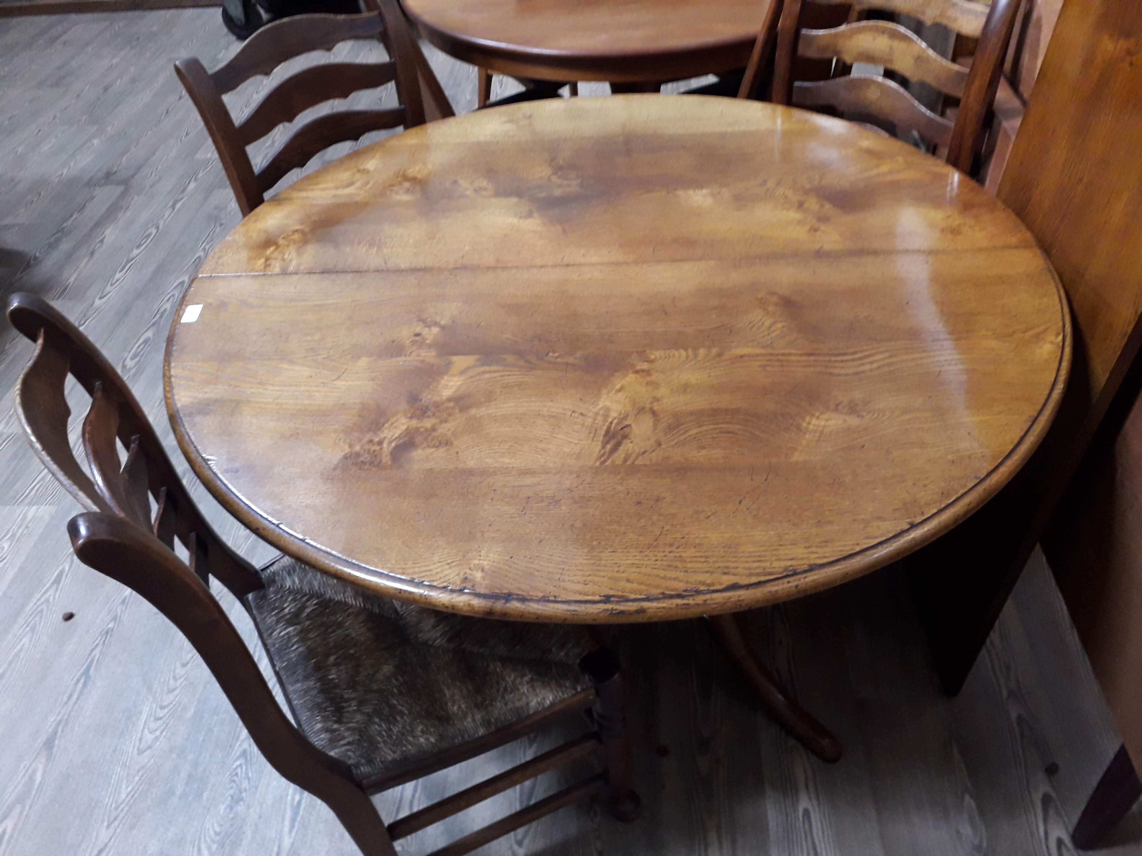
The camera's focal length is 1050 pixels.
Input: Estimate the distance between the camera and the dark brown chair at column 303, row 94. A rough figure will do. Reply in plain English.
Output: It's roughly 6 feet from the lens.
